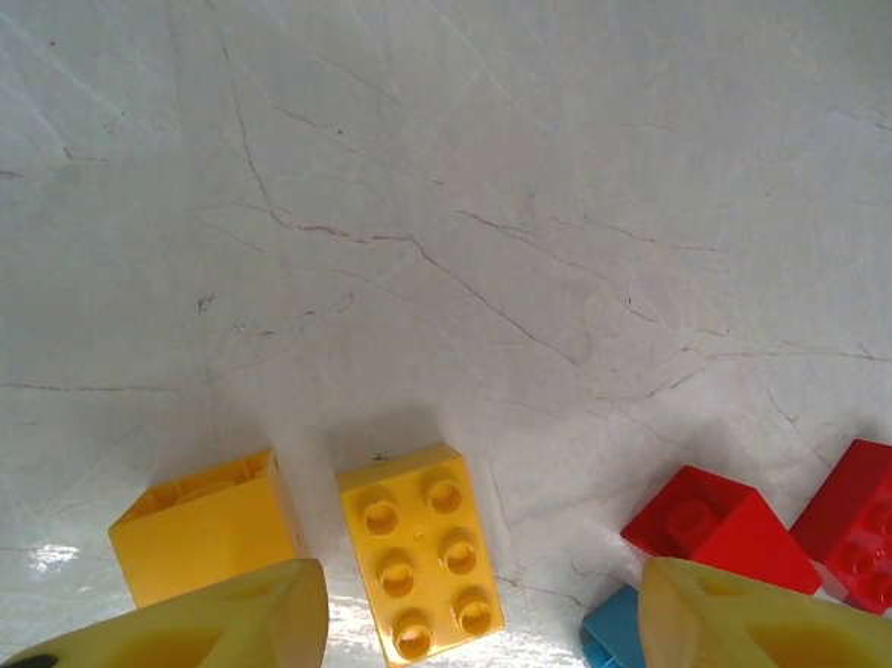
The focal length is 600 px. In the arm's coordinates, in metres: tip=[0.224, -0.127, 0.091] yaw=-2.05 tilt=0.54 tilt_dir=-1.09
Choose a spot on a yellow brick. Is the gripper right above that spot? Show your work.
Yellow brick: at (421, 553)
Where the gripper would land: (407, 507)
Offset right in the picture ≈ 0.003 m
Offset up in the picture ≈ -0.012 m
Picture right, in the arm's axes = (cos(yaw), sin(yaw)) = (cos(-2.05), sin(-2.05)) = (-0.461, -0.887)
Picture up, in the arm's axes = (-sin(yaw), cos(yaw)) = (0.887, -0.461)
Move = offset right · picture right + offset up · picture up = 0.003 · (-0.461, -0.887) + (-0.012) · (0.887, -0.461) = (-0.012, 0.003) m
New position = tip + move = (0.224, -0.127) + (-0.012, 0.003) = (0.212, -0.124) m
Distance to move = √((-0.012)² + 0.003²) = 0.012 m
Lined up (within 0.02 m)? 0.012 < 0.02, so yes
